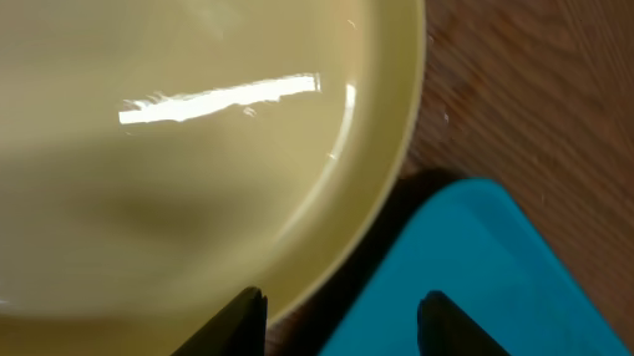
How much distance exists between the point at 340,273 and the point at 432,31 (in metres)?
0.114

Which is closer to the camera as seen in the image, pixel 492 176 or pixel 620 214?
pixel 492 176

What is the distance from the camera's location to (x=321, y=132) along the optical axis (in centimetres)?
14.3

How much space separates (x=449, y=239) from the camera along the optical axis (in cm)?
20.3

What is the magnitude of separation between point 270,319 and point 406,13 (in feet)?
0.359

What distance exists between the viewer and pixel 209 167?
130 mm

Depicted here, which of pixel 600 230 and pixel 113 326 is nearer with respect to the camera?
pixel 113 326

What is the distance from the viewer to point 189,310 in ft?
0.443

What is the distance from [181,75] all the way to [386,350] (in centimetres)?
15.7

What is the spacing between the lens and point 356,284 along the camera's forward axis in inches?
7.20

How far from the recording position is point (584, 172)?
26.5 centimetres

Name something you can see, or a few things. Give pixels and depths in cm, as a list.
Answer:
- tray (491, 301): 23.6 cm

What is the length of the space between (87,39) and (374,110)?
0.090 meters

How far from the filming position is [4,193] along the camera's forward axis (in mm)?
112

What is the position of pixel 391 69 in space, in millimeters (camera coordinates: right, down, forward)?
(26, -38, 138)

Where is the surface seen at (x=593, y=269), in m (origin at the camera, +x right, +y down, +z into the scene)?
(0.217, 0.072, 0.303)

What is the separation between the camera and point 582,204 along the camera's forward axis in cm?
27.3

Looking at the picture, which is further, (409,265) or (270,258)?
(409,265)
